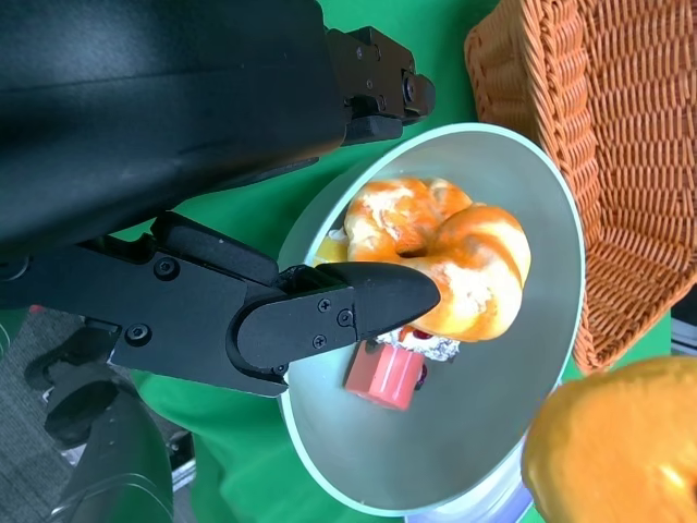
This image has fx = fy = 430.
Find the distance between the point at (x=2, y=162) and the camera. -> It's about 5.6 centimeters away.
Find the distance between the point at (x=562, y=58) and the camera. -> It's about 33.7 centimeters away.
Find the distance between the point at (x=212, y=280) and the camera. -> It's about 9.7 centimeters away.
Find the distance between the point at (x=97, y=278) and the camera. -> It's about 8.3 centimeters away.
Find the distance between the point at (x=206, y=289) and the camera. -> It's about 9.7 centimeters away.
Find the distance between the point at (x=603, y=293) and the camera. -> It's about 37.5 centimeters away.
